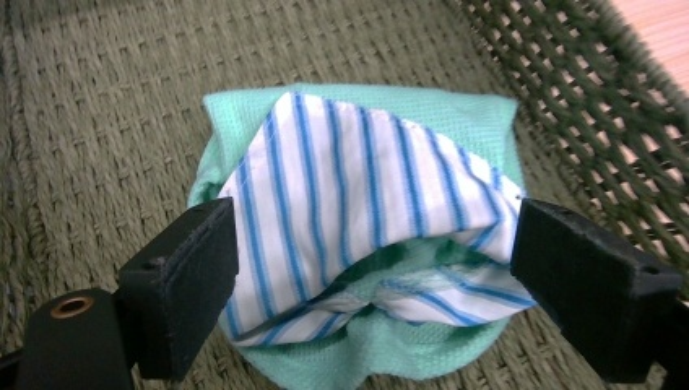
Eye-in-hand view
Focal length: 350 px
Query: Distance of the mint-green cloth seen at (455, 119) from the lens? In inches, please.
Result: approx. 6.0 in
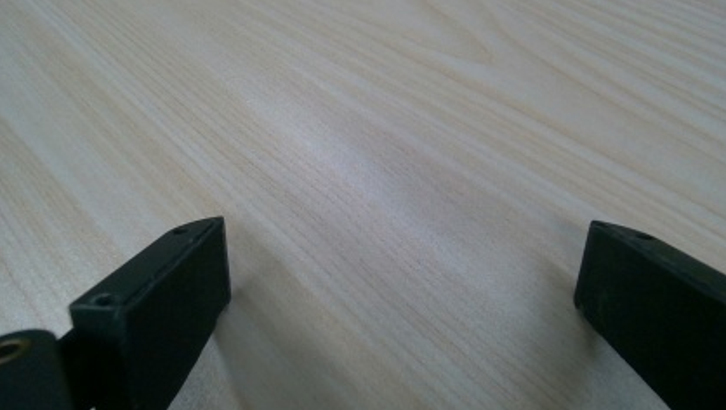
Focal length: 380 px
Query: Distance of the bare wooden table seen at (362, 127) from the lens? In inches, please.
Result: approx. 4.9 in
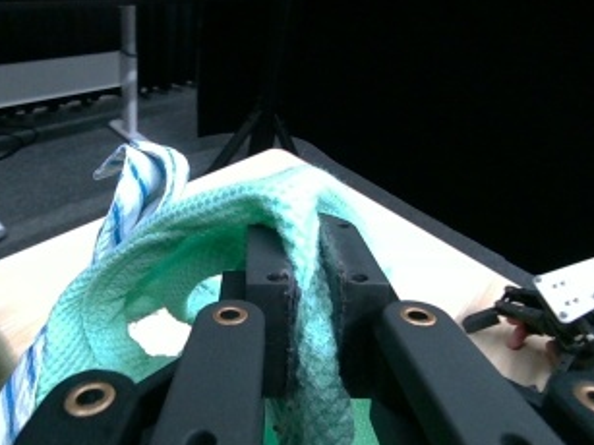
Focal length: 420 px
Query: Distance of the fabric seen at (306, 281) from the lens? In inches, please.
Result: approx. 3.4 in
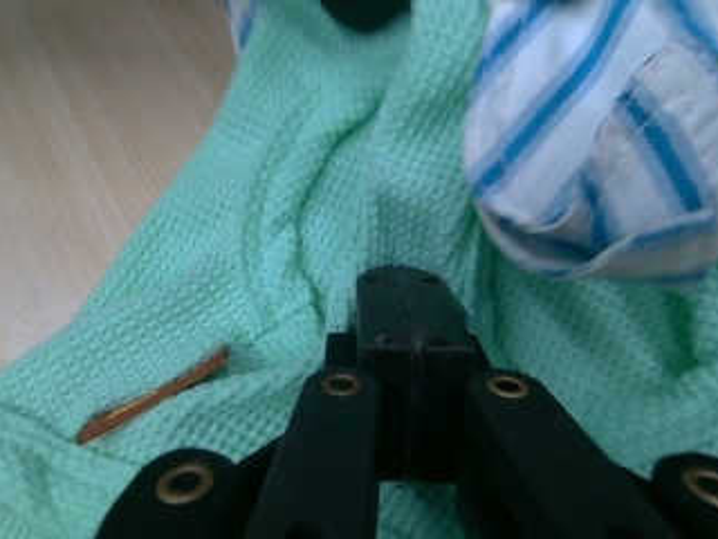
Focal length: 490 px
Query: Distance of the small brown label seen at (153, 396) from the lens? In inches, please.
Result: approx. 3.7 in
